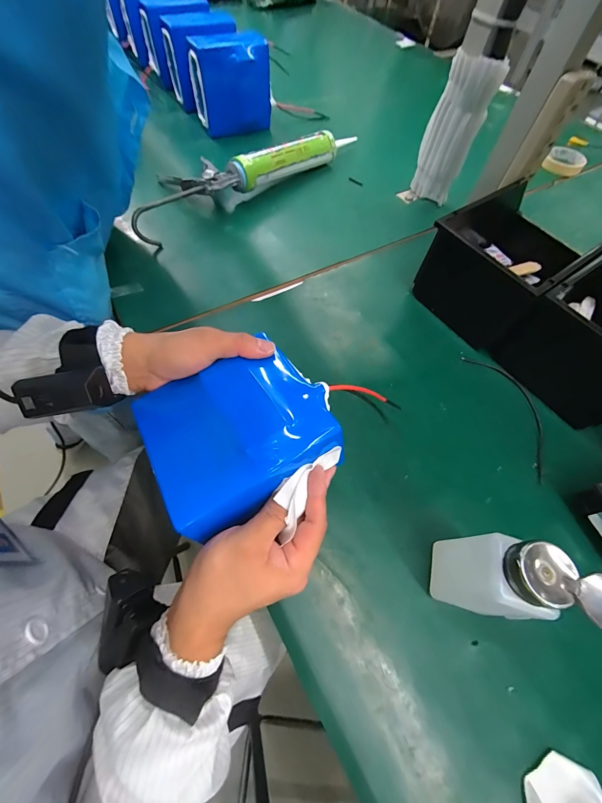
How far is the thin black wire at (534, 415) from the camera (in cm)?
41.7
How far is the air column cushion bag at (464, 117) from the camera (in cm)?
54.6
